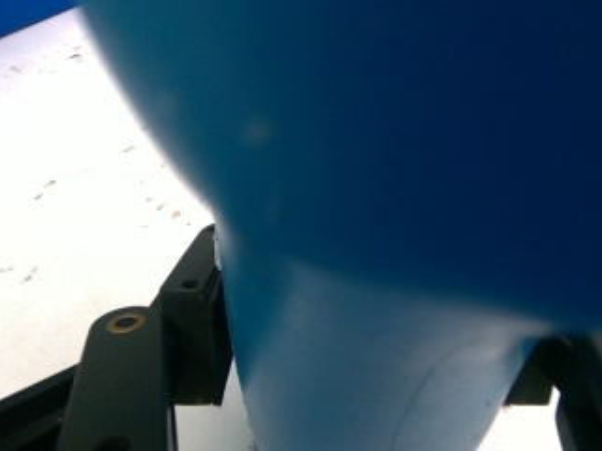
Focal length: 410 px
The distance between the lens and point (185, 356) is 7.8 centimetres.
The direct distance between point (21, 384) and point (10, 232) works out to 8.4 centimetres.
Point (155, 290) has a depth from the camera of 17.7 centimetres.
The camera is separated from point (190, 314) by 7.6 centimetres.
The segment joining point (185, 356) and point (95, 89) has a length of 26.4 centimetres.
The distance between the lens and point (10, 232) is 19.9 centimetres.
